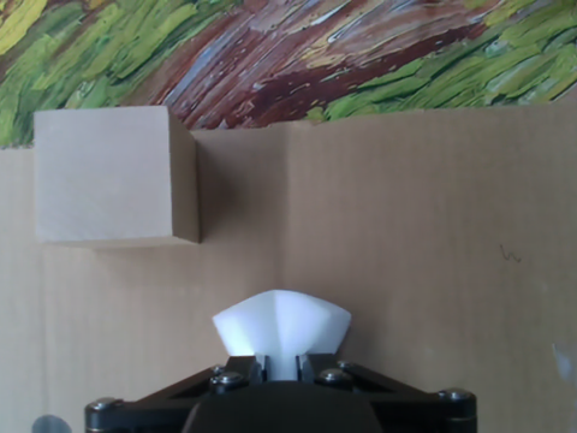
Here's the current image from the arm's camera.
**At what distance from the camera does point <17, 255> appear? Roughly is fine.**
Its depth is about 30 cm.

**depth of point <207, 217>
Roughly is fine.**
Somewhere near 29 cm.

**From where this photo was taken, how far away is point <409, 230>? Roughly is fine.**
Its depth is about 29 cm.

